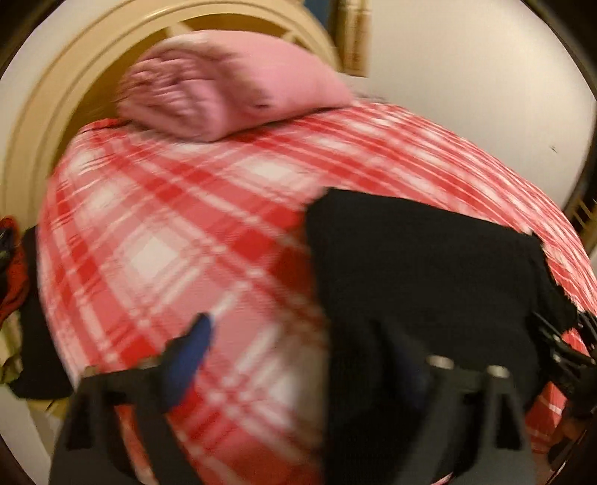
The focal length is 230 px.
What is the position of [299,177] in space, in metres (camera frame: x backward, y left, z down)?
(-0.263, -0.009, -0.092)

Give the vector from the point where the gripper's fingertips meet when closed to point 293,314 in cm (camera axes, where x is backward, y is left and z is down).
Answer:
(-2.2, -0.1, 0.6)

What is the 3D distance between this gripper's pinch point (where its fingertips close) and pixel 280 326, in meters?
0.022

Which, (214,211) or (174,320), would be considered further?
(214,211)

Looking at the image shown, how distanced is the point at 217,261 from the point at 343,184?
0.582 feet

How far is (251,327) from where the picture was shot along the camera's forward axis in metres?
0.145

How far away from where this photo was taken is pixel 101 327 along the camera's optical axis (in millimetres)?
133

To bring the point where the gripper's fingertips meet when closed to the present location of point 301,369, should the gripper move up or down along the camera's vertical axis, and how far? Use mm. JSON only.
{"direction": "down", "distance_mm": 37}

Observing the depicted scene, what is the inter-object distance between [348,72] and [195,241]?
171.2 cm

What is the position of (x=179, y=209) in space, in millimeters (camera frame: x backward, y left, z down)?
(-213, 116, -47)

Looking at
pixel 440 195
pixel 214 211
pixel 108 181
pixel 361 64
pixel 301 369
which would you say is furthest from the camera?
pixel 361 64

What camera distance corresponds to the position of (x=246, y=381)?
0.405 feet

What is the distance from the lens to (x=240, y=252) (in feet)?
0.599

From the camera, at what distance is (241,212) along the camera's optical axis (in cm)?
21.3

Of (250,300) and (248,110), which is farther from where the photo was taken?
(248,110)

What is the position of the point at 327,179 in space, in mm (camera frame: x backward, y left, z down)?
(-270, -44, -92)

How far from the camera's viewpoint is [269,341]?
0.140 m

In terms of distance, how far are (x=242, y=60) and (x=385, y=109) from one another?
772 mm

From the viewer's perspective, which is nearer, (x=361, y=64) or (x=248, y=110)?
(x=248, y=110)

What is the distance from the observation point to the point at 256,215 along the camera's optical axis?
0.211m

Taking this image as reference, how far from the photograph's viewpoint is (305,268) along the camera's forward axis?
6.97 inches

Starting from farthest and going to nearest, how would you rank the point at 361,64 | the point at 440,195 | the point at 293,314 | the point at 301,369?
the point at 361,64
the point at 440,195
the point at 293,314
the point at 301,369

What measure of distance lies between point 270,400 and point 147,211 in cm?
21.9

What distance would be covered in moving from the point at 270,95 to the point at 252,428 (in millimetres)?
378

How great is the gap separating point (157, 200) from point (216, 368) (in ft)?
0.634

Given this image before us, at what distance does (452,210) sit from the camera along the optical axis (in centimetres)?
27.6

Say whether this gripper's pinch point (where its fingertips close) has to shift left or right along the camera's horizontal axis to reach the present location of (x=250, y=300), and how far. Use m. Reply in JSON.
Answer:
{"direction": "left", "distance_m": 0.029}
